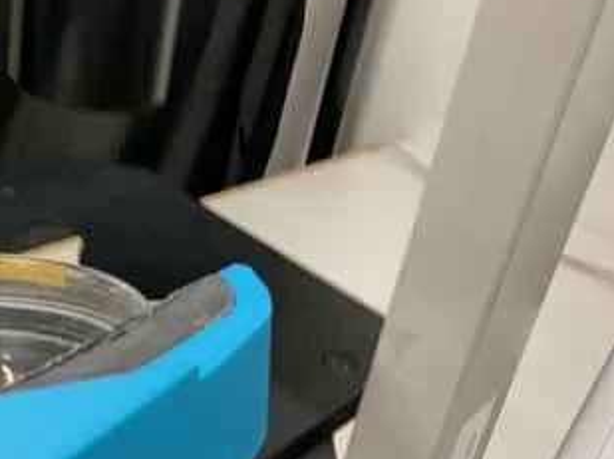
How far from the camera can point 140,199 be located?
0.363m

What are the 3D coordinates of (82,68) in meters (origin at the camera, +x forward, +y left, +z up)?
(0.236, 0.059, 0.043)

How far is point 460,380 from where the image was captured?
192 mm

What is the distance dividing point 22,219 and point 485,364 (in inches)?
7.63

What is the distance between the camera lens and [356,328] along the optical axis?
0.325 m

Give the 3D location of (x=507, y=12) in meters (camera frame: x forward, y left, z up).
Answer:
(0.165, -0.037, 0.040)

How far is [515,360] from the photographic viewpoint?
0.216 metres

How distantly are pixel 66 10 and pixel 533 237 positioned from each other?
0.131 m

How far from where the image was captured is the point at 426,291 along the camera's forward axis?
0.628 ft

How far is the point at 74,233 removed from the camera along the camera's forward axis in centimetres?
32.7

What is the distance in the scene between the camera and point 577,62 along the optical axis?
16.0 cm

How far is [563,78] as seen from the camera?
16.2 cm

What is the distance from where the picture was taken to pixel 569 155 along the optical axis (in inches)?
6.99

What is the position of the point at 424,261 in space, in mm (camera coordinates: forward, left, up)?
(190, -25, -7)
